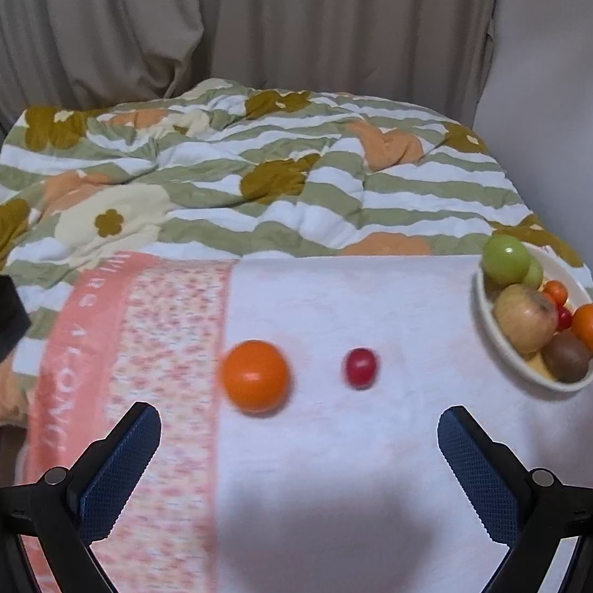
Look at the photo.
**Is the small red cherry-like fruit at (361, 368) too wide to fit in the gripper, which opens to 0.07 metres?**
no

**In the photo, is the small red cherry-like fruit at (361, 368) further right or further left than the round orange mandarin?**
right

